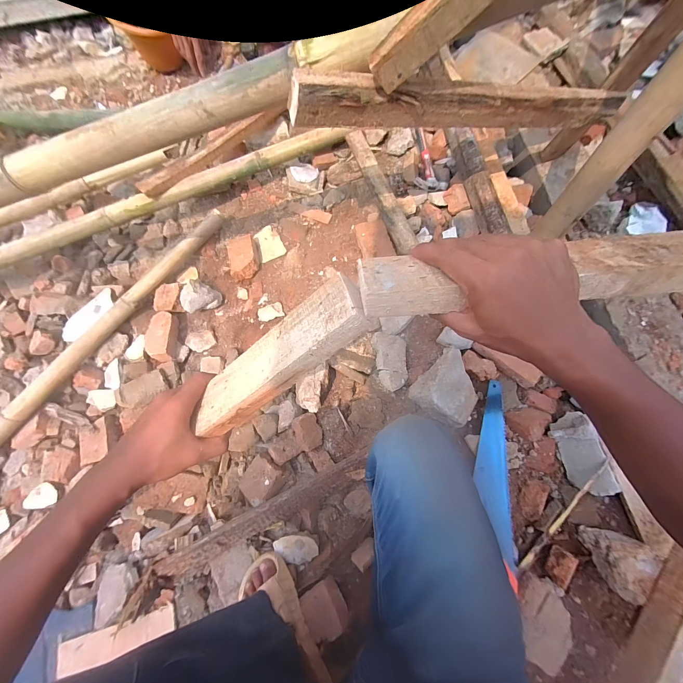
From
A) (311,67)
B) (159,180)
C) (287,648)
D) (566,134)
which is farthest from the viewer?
(159,180)

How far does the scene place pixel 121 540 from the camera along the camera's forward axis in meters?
0.69

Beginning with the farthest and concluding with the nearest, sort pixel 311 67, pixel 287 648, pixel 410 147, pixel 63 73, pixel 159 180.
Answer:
pixel 63 73 → pixel 410 147 → pixel 159 180 → pixel 287 648 → pixel 311 67

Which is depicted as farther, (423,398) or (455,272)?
(423,398)

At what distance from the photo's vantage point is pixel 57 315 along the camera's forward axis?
0.90 metres

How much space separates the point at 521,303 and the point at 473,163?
0.80 metres

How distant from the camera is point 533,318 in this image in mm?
221

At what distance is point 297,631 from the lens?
0.54 metres

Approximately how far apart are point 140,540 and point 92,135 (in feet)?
2.69

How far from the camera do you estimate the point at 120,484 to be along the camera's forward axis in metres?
0.28

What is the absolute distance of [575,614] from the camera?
0.56 m

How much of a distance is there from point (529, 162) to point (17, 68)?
1938mm

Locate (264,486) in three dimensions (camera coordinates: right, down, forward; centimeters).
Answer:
(-17.5, 32.9, 65.8)

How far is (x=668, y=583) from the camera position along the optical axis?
48.6 centimetres

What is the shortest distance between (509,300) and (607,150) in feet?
1.74

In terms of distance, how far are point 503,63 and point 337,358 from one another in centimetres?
106.3

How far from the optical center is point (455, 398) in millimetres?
615

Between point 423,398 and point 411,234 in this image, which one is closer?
point 423,398

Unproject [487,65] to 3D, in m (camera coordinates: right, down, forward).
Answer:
(0.470, -0.887, 0.932)

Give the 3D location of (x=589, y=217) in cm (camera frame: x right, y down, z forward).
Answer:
(64.1, -32.2, 75.1)

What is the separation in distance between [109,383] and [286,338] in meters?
0.81

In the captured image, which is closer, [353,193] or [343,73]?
[343,73]

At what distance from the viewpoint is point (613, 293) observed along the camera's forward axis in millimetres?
266
